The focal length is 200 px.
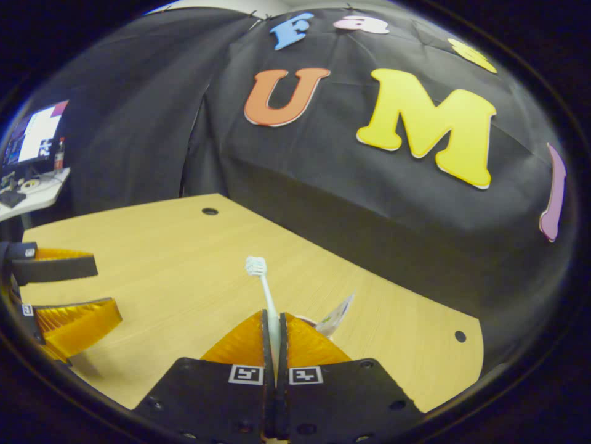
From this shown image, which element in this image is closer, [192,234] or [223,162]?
[192,234]

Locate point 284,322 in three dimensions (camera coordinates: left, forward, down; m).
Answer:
(0.006, 0.114, 0.074)

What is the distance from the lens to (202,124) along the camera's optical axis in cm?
75.6

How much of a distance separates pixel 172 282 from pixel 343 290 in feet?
1.169

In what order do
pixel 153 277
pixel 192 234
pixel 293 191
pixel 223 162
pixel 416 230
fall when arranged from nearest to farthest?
1. pixel 153 277
2. pixel 416 230
3. pixel 192 234
4. pixel 293 191
5. pixel 223 162

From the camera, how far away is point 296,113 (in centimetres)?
54.4

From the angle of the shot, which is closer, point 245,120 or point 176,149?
point 245,120

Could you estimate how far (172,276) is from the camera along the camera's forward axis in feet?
1.012

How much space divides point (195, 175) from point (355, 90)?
31.69 inches

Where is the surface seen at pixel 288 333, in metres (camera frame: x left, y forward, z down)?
(0.003, 0.098, 0.074)

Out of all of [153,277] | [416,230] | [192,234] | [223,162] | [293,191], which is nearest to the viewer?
[153,277]

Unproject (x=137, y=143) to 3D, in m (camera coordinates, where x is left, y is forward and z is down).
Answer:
(0.672, 0.582, -0.400)

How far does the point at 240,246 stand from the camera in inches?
19.11

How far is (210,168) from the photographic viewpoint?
79.3 cm

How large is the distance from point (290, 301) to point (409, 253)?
33.1 cm

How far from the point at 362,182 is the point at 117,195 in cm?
108.9

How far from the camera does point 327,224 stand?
558 mm

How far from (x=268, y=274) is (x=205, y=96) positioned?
968mm

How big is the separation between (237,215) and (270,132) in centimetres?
34.2

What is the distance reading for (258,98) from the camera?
0.614 metres

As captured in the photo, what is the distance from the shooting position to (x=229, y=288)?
0.334 metres

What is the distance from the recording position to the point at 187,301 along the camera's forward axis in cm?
26.7
